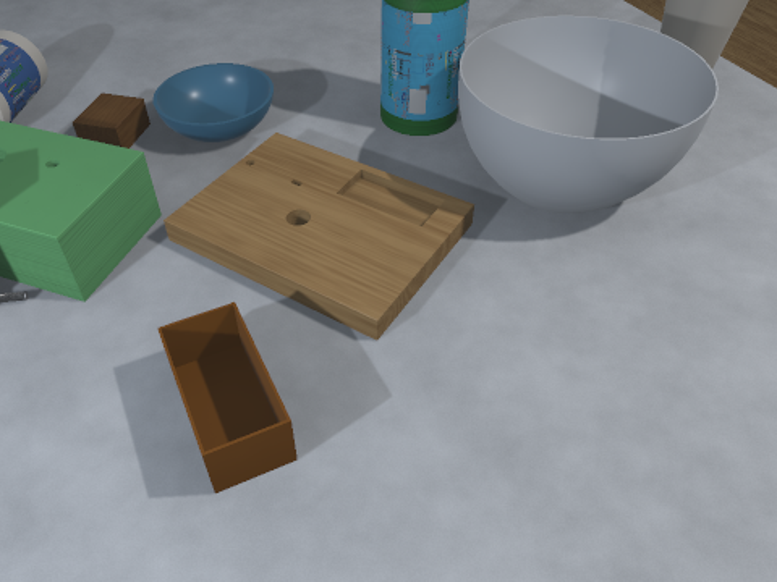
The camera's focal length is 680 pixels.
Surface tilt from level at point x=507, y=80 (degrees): 70 deg
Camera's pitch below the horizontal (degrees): 46 deg
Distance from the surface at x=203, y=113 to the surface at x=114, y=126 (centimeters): 8.4 cm
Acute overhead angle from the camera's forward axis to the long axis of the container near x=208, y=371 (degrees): 28 deg
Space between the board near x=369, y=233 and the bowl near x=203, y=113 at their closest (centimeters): 2.0 cm
